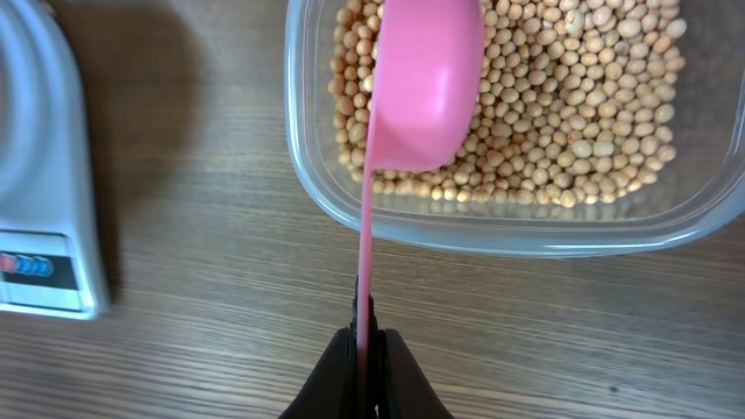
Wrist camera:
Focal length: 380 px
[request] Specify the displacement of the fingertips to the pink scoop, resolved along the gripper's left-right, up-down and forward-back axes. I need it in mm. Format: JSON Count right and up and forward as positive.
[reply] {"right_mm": 19, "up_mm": 70, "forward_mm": 54}
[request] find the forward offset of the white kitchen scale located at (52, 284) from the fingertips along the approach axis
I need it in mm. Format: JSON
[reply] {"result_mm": 129}
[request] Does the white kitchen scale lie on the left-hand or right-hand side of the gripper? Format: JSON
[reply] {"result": "left"}
